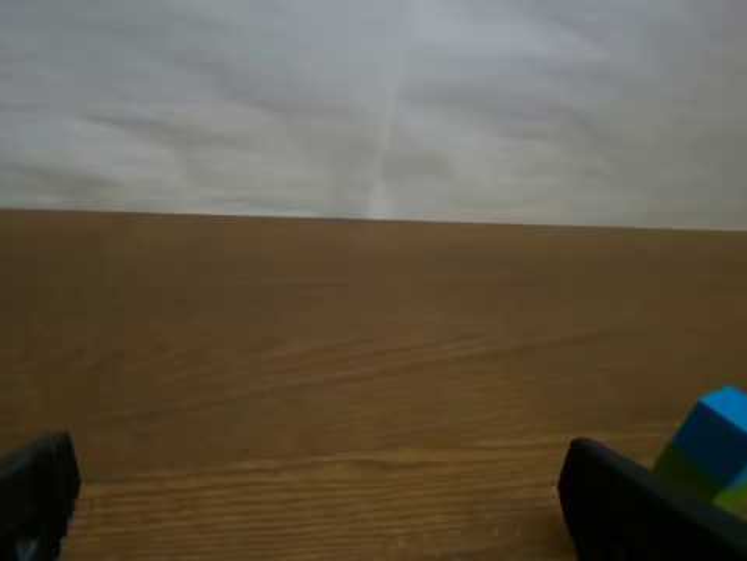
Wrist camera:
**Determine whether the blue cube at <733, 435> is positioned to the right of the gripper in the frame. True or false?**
True.

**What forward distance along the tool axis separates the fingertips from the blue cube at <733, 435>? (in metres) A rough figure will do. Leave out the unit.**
0.11

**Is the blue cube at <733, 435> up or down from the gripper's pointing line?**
down

